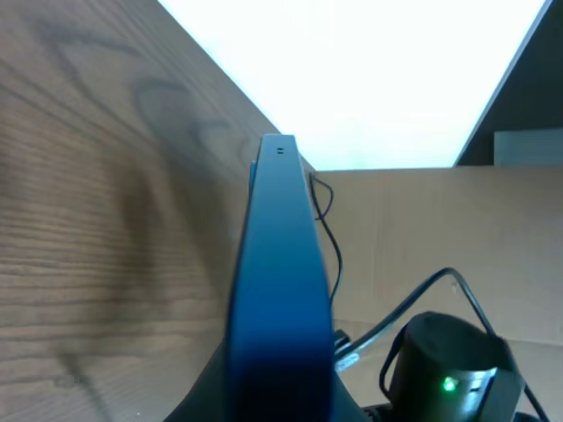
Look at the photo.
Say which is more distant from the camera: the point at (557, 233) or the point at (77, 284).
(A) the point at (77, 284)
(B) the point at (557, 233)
(B) the point at (557, 233)

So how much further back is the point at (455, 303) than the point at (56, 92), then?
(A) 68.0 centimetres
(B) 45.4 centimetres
(A) 68.0 centimetres

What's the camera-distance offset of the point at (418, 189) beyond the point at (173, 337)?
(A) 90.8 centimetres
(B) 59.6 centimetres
(B) 59.6 centimetres

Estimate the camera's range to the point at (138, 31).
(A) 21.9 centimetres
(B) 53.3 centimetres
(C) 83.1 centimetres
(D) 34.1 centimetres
(D) 34.1 centimetres

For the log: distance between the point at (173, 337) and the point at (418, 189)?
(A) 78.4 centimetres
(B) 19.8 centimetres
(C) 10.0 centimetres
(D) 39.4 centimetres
(A) 78.4 centimetres

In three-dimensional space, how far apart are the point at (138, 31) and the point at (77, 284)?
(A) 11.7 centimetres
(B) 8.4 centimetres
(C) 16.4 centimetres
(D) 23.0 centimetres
(D) 23.0 centimetres

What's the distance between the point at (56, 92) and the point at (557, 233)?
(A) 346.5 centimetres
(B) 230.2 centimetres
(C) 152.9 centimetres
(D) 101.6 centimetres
(D) 101.6 centimetres

